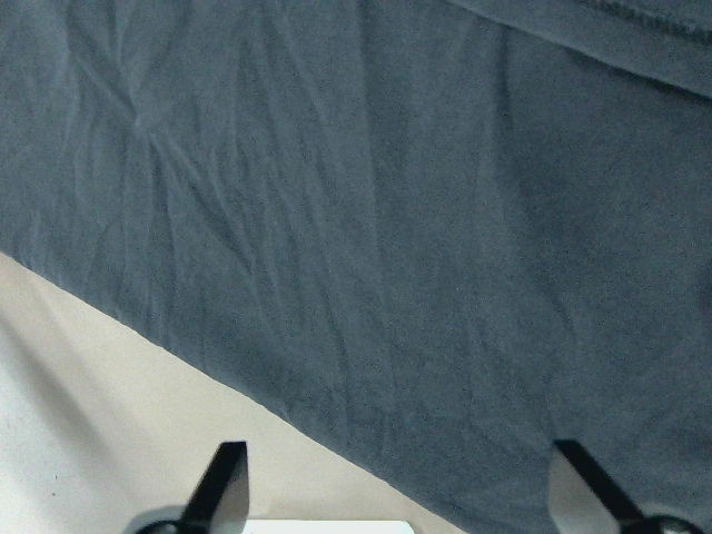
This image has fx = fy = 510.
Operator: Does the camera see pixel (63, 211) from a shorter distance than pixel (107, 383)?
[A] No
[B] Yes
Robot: [B]
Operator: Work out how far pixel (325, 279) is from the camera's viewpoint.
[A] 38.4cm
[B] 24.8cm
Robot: [B]
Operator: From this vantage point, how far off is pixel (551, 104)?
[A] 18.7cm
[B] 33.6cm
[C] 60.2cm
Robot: [A]
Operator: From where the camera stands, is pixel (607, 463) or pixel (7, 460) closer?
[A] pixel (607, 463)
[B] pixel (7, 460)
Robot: [A]
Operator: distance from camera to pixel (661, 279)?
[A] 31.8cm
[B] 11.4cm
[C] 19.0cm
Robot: [C]
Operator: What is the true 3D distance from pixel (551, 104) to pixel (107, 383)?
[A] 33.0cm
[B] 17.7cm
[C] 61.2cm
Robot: [A]
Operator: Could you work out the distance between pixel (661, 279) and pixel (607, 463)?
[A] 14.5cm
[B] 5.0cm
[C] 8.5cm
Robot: [C]
